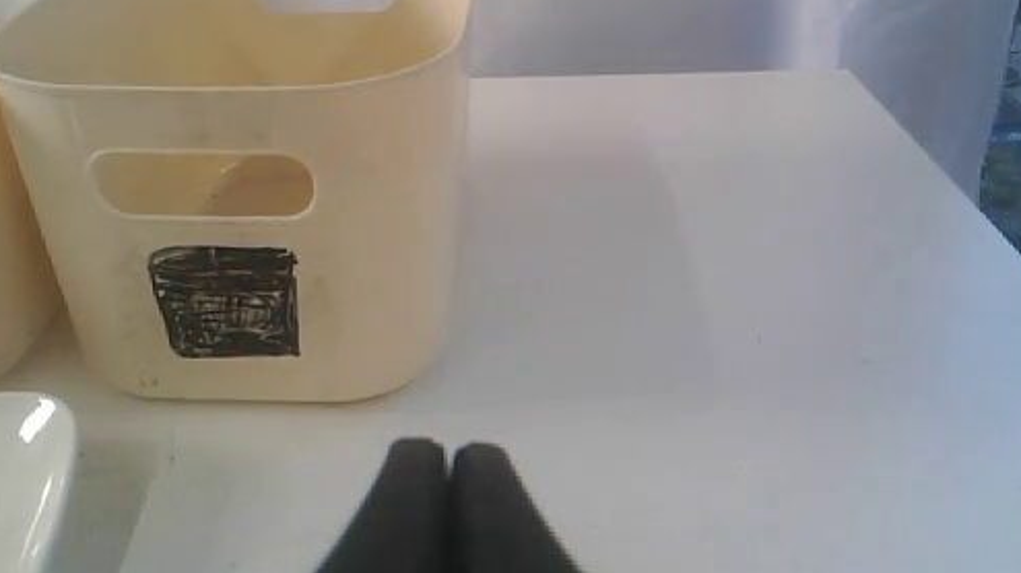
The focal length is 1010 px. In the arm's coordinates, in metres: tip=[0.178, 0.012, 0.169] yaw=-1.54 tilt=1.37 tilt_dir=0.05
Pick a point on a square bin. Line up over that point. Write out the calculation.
Square bin: pixel (370, 196)
Going straight down, the gripper lands: below the image
Error right in the image: about -0.029 m
Error up in the image: about 0.199 m
Image right, in the arm's axes = (cos(yaw), sin(yaw)) = (cos(-1.54), sin(-1.54)) = (0.031, -1.000)
Image up, in the arm's axes = (-sin(yaw), cos(yaw)) = (1.000, 0.031)
Move = error right * image right + error up * image up = -0.029 * (0.031, -1.000) + 0.199 * (1.000, 0.031) = (0.198, 0.035) m
Target = tip + move = (0.178, 0.012) + (0.198, 0.035) = (0.376, 0.047) m
Distance to move = sqrt(0.198^2 + 0.035^2) = 0.201 m
Lined up before moving (within 0.02 m)? 0.201 >= 0.02, so no
